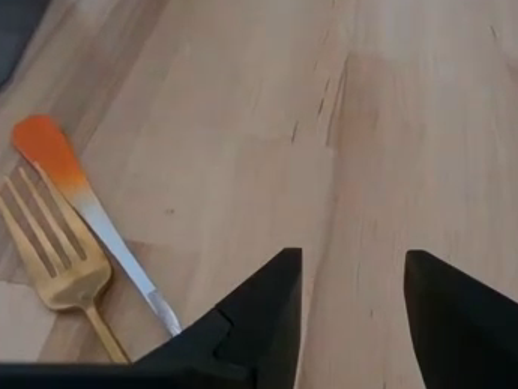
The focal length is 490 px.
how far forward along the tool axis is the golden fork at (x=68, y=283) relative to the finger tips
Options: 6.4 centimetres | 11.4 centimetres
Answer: 6.4 centimetres
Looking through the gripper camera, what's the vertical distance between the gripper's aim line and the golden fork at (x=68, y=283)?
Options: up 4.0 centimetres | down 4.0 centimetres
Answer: down 4.0 centimetres
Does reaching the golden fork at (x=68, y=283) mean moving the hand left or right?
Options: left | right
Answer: left
